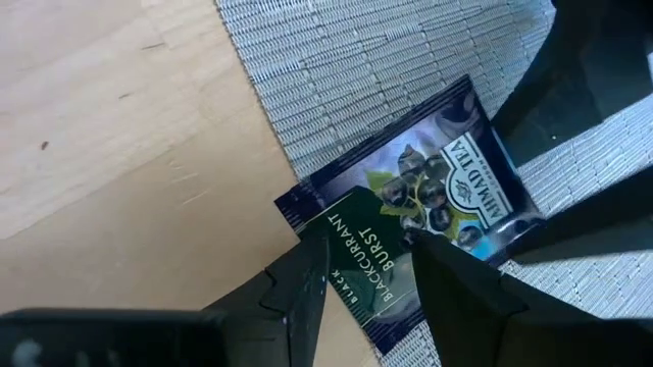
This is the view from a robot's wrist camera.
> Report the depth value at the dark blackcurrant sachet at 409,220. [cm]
Maybe 12.0 cm.
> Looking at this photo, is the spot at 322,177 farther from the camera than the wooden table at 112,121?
yes
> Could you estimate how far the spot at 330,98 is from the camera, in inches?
Approximately 4.4 in.
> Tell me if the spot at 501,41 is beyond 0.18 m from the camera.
no
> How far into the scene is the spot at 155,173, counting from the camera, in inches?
3.6 in, roughly.
